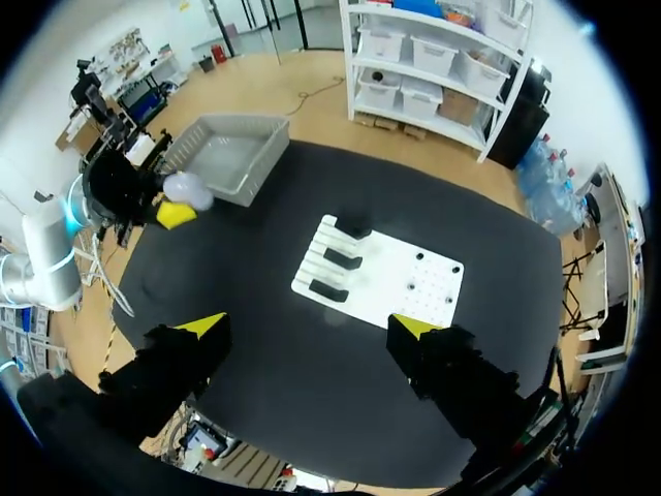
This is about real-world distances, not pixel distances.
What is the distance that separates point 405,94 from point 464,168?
0.697 m

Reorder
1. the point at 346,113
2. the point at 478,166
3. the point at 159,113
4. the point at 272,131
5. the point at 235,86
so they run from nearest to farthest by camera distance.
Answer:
1. the point at 272,131
2. the point at 478,166
3. the point at 346,113
4. the point at 235,86
5. the point at 159,113

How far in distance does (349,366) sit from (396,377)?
8.5 cm

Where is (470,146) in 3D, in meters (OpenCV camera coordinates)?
(1.295, -0.806, 1.385)

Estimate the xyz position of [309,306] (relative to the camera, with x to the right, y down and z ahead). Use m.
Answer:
(-0.014, 0.113, 0.369)

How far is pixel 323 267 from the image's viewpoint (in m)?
0.386

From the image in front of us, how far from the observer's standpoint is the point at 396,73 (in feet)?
3.852

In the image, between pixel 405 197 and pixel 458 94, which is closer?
pixel 405 197

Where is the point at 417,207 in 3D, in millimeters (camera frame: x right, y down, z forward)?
(206, -70, 413)

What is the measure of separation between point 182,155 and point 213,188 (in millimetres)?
261

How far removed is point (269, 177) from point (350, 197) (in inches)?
7.79

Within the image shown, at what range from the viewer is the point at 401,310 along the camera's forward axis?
33.9 cm

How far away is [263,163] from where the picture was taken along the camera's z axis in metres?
0.443

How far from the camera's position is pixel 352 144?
1.509 meters

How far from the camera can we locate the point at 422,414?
26.1cm

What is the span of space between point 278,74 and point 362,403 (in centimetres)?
305.6

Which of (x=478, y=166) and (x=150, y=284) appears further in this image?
(x=478, y=166)

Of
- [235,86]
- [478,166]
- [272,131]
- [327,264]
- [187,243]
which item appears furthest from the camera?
[235,86]

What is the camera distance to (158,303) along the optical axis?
0.397 m

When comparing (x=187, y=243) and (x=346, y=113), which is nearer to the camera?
(x=187, y=243)

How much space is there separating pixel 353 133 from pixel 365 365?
1.631 meters

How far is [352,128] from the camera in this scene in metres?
1.573

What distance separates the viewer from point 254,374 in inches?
12.95
